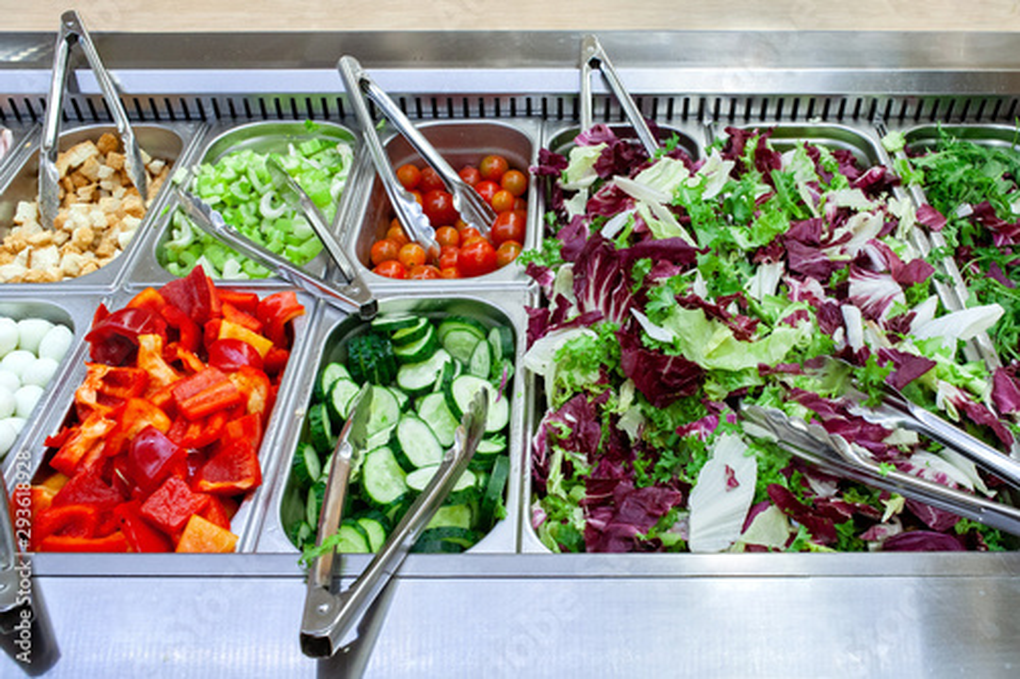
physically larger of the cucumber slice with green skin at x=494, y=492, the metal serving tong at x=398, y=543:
The metal serving tong
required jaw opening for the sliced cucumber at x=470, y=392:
4 cm
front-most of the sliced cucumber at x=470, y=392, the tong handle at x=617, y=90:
The sliced cucumber
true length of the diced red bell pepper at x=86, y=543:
6 cm
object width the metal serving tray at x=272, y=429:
18 cm
